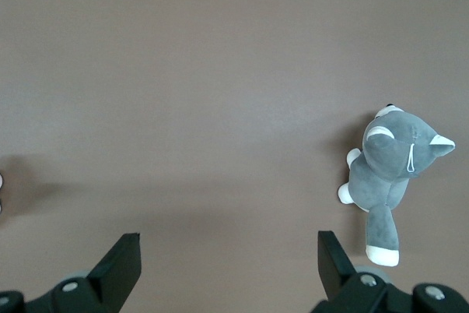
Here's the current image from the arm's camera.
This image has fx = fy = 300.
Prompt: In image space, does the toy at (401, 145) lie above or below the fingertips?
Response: above

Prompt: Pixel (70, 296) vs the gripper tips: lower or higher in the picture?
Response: lower

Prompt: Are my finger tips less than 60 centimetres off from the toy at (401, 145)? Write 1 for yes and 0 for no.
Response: 1

